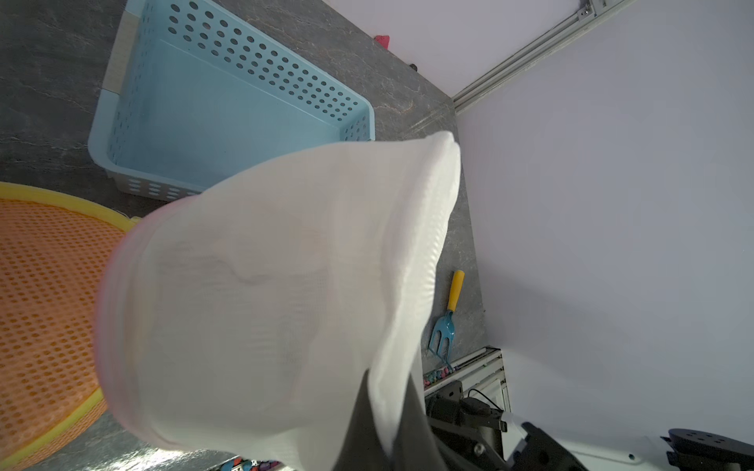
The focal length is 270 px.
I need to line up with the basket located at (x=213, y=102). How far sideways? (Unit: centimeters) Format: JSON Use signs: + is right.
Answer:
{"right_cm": -22.2}
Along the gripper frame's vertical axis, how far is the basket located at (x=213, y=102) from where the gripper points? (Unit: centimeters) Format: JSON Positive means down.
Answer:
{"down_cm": -7.4}
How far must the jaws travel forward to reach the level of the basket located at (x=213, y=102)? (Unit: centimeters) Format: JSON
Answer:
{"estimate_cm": 32.6}
